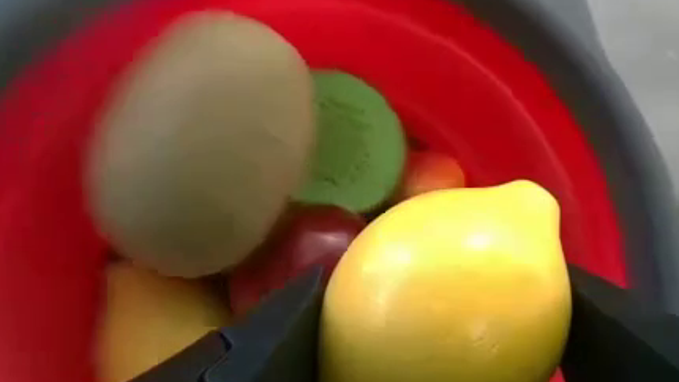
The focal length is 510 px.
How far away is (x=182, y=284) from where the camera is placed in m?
0.147

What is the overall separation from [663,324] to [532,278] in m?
0.020

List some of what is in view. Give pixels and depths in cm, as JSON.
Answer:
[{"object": "yellow lemon", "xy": [441, 322], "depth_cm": 8.0}, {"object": "brown kiwi", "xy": [204, 139], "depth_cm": 12.5}]

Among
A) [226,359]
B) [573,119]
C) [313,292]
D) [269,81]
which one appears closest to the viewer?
[226,359]

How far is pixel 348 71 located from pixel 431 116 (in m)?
0.032

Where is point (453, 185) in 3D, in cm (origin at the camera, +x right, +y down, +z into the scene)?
(3.8, -0.2, 16.6)

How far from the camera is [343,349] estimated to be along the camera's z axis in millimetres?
85

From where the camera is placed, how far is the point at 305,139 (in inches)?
5.25

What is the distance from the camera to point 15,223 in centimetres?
13.3

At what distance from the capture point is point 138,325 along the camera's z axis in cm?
14.4

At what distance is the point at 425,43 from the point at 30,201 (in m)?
0.119

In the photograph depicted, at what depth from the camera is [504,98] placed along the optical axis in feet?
0.532

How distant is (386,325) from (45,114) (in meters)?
0.103

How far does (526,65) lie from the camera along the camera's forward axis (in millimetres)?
159

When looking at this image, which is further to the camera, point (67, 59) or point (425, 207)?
point (67, 59)

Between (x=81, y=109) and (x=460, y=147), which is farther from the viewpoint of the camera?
(x=460, y=147)

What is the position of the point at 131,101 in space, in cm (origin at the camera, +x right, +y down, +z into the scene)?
(-5.0, -2.2, 12.9)

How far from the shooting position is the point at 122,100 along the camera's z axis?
13.1 cm
